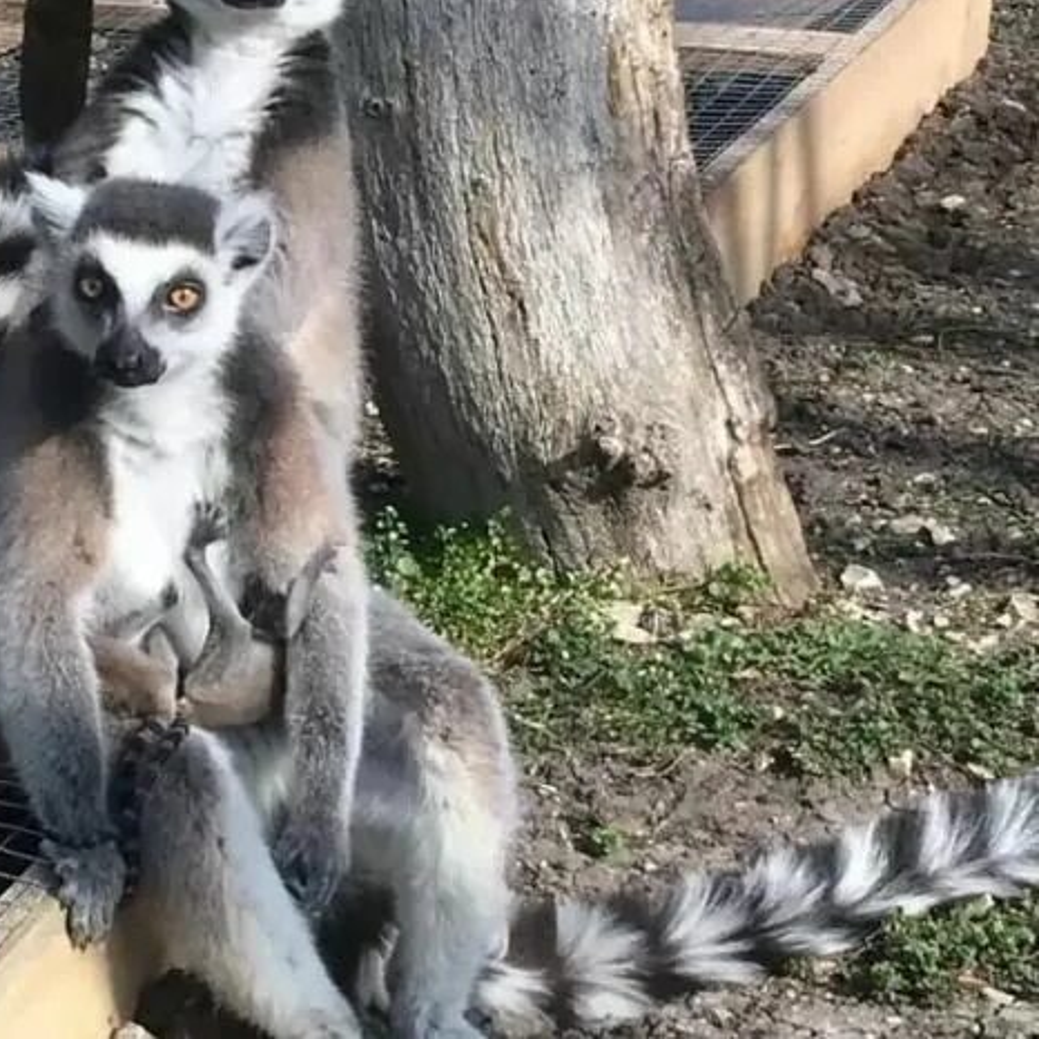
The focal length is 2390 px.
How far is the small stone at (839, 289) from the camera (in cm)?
650.0
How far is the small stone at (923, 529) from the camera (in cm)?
507.0
